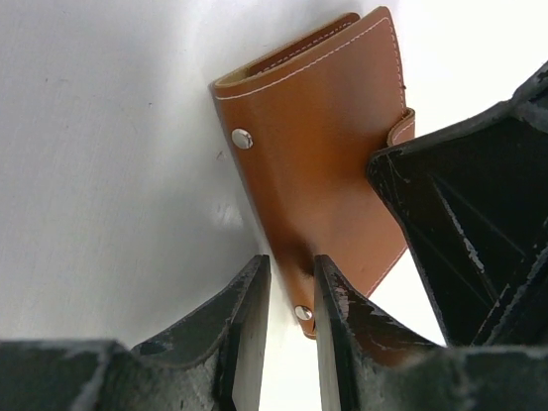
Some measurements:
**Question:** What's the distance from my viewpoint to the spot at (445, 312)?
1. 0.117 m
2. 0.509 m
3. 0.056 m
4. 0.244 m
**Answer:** 1. 0.117 m

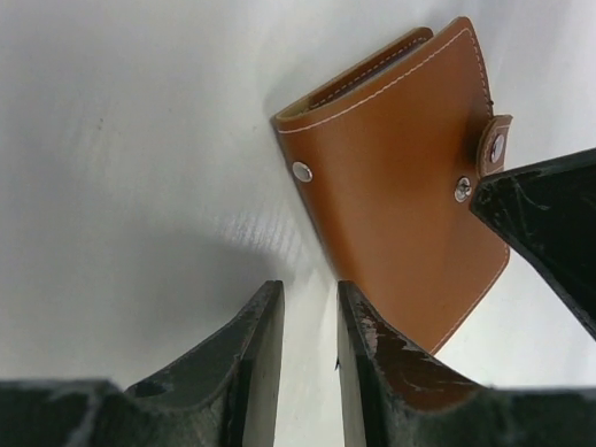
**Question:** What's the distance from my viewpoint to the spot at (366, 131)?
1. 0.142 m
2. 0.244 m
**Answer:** 1. 0.142 m

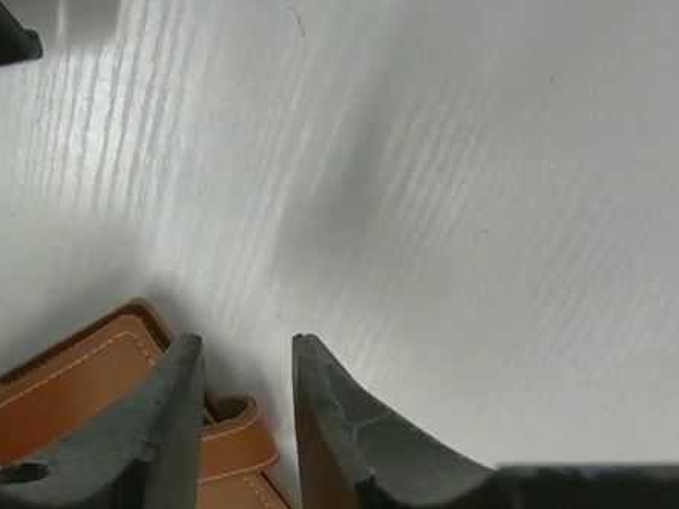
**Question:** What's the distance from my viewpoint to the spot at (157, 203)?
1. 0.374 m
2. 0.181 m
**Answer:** 2. 0.181 m

